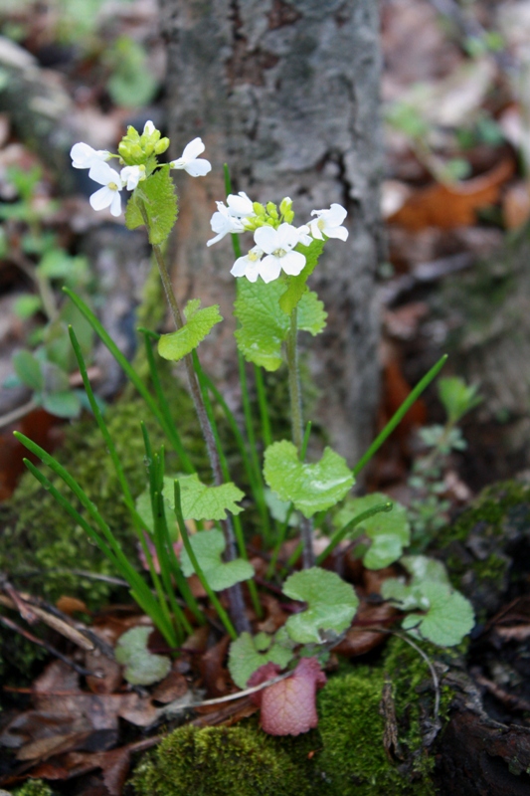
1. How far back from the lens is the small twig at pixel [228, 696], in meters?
~0.350m
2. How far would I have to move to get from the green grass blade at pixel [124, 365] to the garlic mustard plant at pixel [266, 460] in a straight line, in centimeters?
~8.1cm
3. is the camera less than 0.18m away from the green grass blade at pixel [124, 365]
no
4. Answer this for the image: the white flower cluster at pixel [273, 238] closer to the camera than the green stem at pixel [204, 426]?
yes
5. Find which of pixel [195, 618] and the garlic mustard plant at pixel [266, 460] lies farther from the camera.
pixel [195, 618]
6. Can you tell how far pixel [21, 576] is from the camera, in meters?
~0.402m
